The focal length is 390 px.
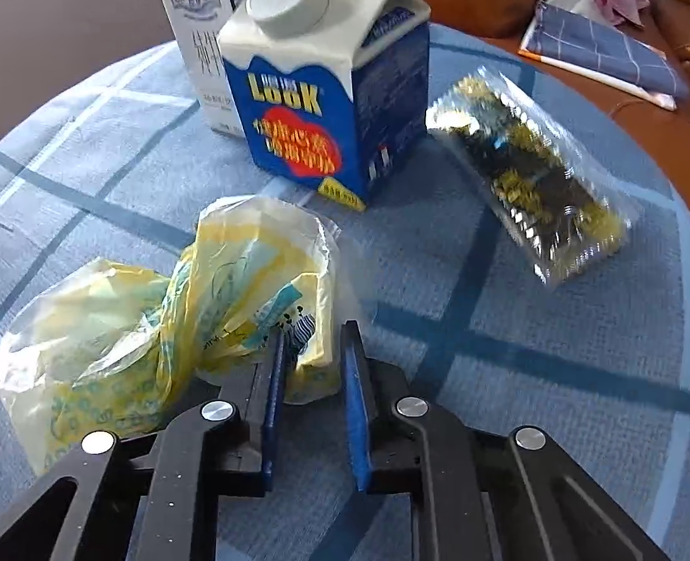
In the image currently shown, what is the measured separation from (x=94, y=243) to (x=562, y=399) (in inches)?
9.13

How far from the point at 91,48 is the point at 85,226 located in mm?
1390

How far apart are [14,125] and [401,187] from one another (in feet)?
4.627

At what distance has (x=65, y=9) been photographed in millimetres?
840

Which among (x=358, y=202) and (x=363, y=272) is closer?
(x=363, y=272)

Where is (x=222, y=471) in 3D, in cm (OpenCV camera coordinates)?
(-2.2, 3.7, 6.5)

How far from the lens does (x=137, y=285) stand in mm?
122

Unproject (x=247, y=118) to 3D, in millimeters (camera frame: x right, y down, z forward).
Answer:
(-47, -79, 176)

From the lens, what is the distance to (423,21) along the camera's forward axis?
0.142 m

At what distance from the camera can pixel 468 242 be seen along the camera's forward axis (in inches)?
6.43

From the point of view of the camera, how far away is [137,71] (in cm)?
28.6

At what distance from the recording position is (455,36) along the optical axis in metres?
0.256

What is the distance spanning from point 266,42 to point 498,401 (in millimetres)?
159

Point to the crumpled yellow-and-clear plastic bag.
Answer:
[186, 317]

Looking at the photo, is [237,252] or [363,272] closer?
[237,252]

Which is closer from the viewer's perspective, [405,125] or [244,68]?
[244,68]

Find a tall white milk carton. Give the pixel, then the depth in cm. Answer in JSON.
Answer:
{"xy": [199, 6], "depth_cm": 14.6}

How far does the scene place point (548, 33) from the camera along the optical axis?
0.648 m

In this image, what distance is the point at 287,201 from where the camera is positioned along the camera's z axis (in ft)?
0.611
